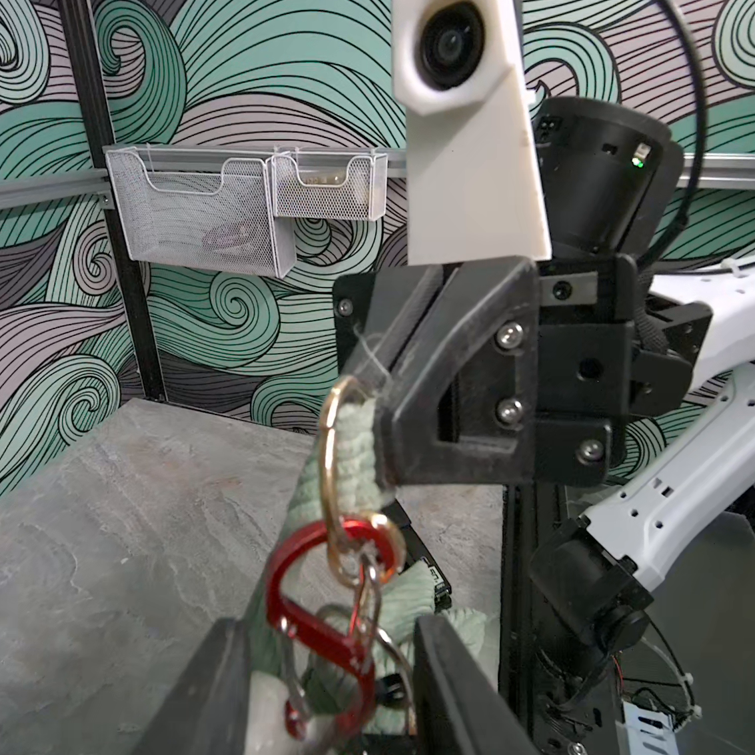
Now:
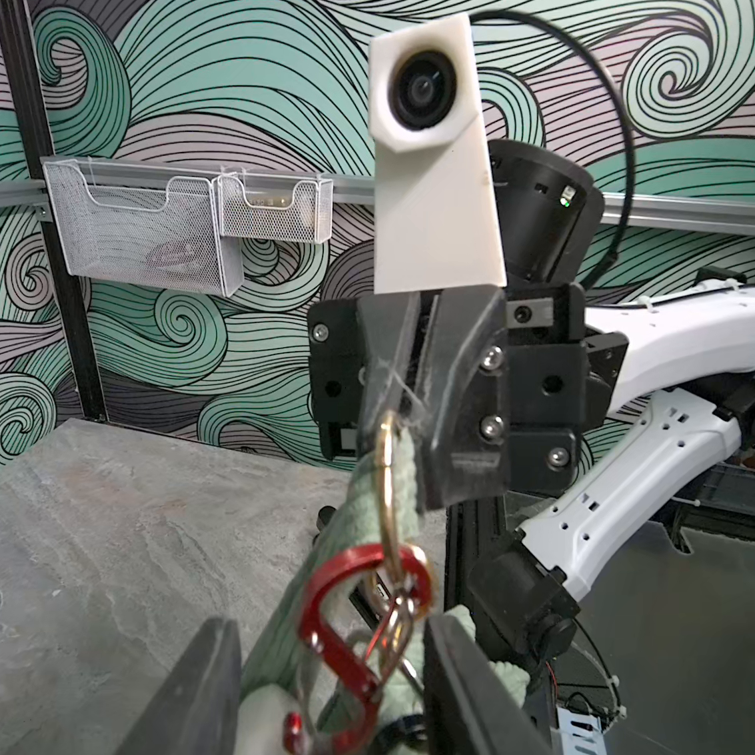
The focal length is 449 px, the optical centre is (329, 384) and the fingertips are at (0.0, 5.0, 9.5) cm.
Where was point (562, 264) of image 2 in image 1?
[633, 232]
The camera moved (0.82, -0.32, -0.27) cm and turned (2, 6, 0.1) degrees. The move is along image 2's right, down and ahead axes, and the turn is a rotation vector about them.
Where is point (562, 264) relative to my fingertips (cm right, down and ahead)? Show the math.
Match in image 1: (633, 232)
Lens distortion: small
Without the rotation = (633, 232) rotated by (-2, -6, -0.1) degrees = (566, 257)
Shift in y = 257 − 264 = -7 px, too small to triangulate
Depth by eye ≈ 22.5 cm
Right of the camera ≈ 11.7 cm
Down from the camera ≈ -5.7 cm
From the fingertips = (right, down, depth) − fingertips = (11.7, -5.7, 22.5) − (0.0, 5.0, 9.5) = (11.7, -10.7, 13.0) cm
Between the fingers? no
